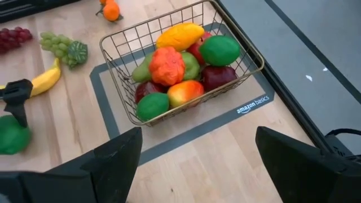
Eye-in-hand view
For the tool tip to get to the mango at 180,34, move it 1cm left, 5cm up and 33cm forward.
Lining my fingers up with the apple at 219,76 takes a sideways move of 8cm right.
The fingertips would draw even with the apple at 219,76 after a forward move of 32cm.
